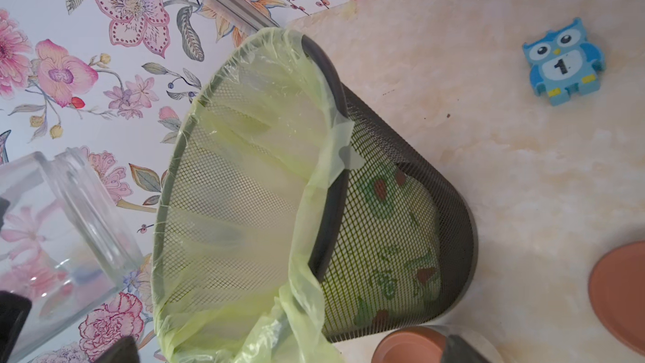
For the blue owl block at (563, 63), give the up-or-down offset from the gripper's boresight in the wrist image. No need to be exact.
5 centimetres up
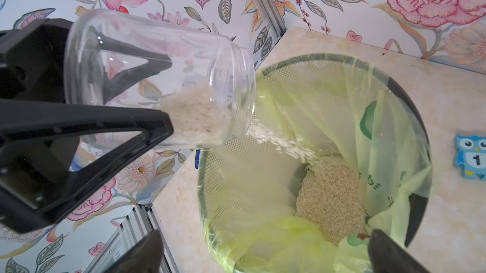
For the lined bin at (400, 95), give the up-or-down offset from the gripper's boresight in the wrist image. No need to be exact.
3 centimetres up
